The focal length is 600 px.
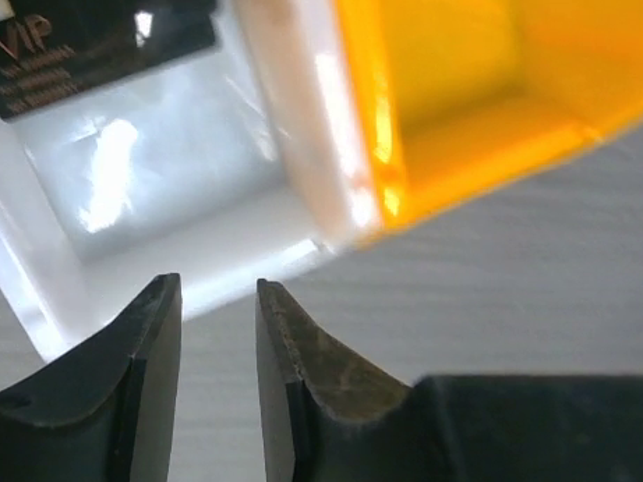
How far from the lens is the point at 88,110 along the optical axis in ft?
0.740

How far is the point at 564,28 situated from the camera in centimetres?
25.8

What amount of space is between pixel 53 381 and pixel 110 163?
0.179m

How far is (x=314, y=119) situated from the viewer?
0.196m

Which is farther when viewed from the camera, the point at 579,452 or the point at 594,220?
the point at 594,220

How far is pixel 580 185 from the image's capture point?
1.141ft

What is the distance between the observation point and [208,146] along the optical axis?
9.99 inches

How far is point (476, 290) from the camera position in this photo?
355 mm

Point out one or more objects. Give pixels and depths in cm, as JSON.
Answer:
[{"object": "white bin", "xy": [11, 251], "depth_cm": 16.4}, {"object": "orange bin", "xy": [527, 140], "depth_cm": 26.8}]

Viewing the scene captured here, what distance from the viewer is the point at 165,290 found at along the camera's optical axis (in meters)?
0.123

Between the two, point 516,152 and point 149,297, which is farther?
point 516,152

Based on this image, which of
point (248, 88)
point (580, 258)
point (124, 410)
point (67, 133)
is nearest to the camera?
point (124, 410)

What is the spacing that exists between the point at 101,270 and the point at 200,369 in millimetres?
85

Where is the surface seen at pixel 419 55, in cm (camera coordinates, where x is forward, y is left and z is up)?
(27.0, -4.2, 8.2)

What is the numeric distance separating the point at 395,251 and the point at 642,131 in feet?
0.486

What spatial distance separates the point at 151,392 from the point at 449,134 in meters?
0.222

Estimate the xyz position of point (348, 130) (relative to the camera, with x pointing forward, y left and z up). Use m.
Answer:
(0.188, -0.007, 0.034)

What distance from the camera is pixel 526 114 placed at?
28.2 cm
